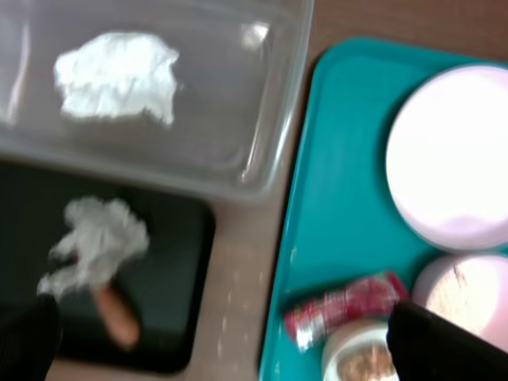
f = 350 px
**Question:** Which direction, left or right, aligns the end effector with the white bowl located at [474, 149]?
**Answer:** right

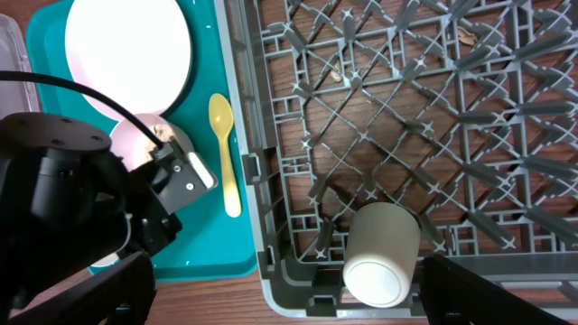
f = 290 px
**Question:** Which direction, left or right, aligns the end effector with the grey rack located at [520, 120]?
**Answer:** right

